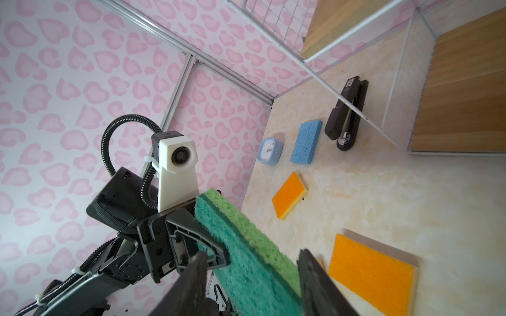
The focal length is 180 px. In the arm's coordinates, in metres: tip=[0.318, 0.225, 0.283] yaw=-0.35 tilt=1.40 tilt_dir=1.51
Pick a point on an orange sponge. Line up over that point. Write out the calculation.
Orange sponge: at (382, 279)
Where the gripper would land: (459, 299)
Gap right in the picture ≈ -0.063 m
Gap up in the picture ≈ 0.028 m
Picture right, in the arm's axes = (cos(yaw), sin(yaw)) = (cos(-0.35), sin(-0.35)) = (0.939, -0.343)
Picture up, in the arm's axes = (-sin(yaw), cos(yaw)) = (0.343, 0.939)
Move = gap right × picture right + gap up × picture up = -0.063 × (0.939, -0.343) + 0.028 × (0.343, 0.939) = (-0.050, 0.048) m
Goal = tip + move = (0.318, 0.225) + (-0.050, 0.048) = (0.268, 0.273) m
Distance to move = √((-0.050)² + 0.048²) = 0.069 m
Lined up to begin with (within 0.02 m)? 0.069 ≥ 0.02, so no
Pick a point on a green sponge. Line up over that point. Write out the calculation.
Green sponge: at (259, 279)
Where the gripper would land: (459, 299)
Gap right in the picture ≈ -0.030 m
Gap up in the picture ≈ 0.000 m
Picture right, in the arm's axes = (cos(yaw), sin(yaw)) = (cos(-0.35), sin(-0.35)) = (0.939, -0.343)
Picture up, in the arm's axes = (-sin(yaw), cos(yaw)) = (0.343, 0.939)
Move = gap right × picture right + gap up × picture up = -0.030 × (0.939, -0.343) + 0.000 × (0.343, 0.939) = (-0.028, 0.010) m
Goal = tip + move = (0.318, 0.225) + (-0.028, 0.010) = (0.290, 0.235) m
Distance to move = √((-0.028)² + 0.010²) = 0.030 m
Lined up to begin with (within 0.02 m)? 0.030 ≥ 0.02, so no
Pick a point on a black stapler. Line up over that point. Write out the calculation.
Black stapler: at (341, 127)
Where the gripper would land: (459, 299)
Gap right in the picture ≈ -0.005 m
Gap up in the picture ≈ 0.272 m
Picture right, in the arm's axes = (cos(yaw), sin(yaw)) = (cos(-0.35), sin(-0.35)) = (0.939, -0.343)
Picture up, in the arm's axes = (-sin(yaw), cos(yaw)) = (0.343, 0.939)
Move = gap right × picture right + gap up × picture up = -0.005 × (0.939, -0.343) + 0.272 × (0.343, 0.939) = (0.089, 0.257) m
Goal = tip + move = (0.318, 0.225) + (0.089, 0.257) = (0.407, 0.482) m
Distance to move = √(0.089² + 0.257²) = 0.272 m
Lined up to begin with (within 0.02 m)? 0.272 ≥ 0.02, so no
